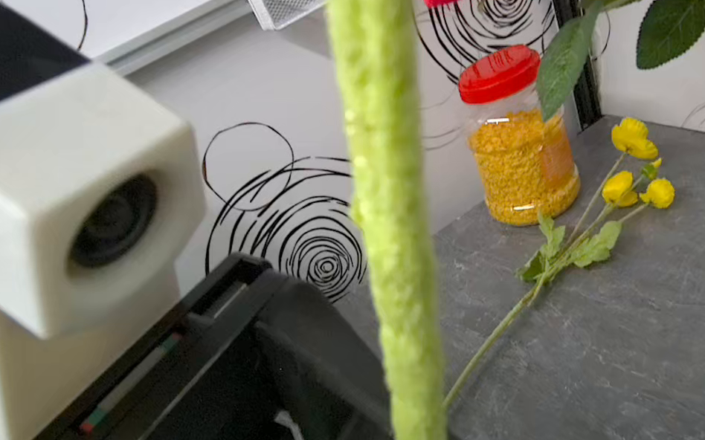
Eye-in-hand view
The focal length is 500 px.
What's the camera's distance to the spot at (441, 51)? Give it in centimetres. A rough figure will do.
77 centimetres
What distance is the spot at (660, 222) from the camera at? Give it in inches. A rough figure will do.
22 inches
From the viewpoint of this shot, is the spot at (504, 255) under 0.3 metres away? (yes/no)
no
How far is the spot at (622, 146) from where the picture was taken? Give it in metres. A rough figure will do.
0.62 metres
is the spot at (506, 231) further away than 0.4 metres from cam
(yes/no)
yes
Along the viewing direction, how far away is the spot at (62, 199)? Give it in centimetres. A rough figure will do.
9 centimetres
